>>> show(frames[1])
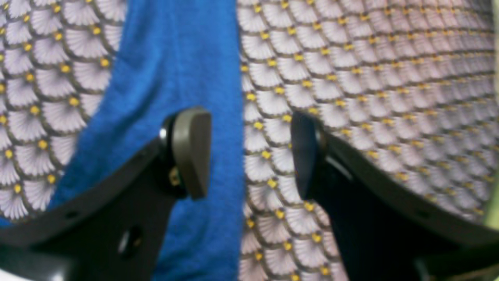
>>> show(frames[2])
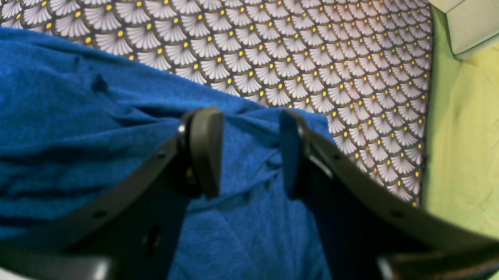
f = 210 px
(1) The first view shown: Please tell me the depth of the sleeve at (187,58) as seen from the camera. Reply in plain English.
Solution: Seen from the camera, the sleeve at (187,58) lies at a depth of 18.7 centimeters.
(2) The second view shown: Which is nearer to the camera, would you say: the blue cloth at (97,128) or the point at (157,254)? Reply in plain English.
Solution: Looking at the blue cloth at (97,128) and the point at (157,254), what sits nearer the lens is the point at (157,254).
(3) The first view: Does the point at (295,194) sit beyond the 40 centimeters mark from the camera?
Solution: No
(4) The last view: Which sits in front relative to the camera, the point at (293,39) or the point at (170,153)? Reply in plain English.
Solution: Between the point at (293,39) and the point at (170,153), the one closer to the camera is the point at (170,153).
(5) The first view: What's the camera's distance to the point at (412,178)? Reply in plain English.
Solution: The point at (412,178) lies at roughly 21.7 centimeters from the camera.
